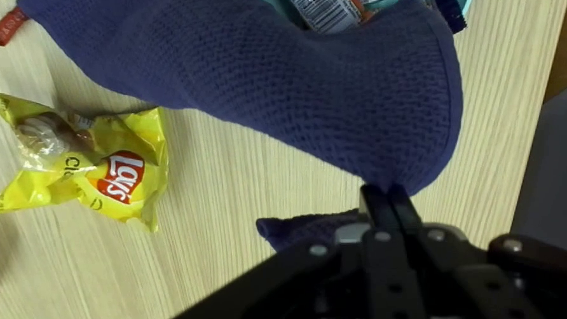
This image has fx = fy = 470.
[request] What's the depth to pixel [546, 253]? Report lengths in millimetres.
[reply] Somewhere near 114 mm.
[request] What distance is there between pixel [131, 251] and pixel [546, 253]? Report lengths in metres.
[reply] Roughly 0.487 m in a straight line.
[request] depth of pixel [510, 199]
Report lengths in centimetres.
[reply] It's roughly 51.6 cm from the lens.
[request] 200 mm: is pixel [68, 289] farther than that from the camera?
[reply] yep
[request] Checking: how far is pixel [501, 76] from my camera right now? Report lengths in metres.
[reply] 0.434 m.
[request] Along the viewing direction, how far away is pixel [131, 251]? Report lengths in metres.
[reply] It's about 0.531 m away.
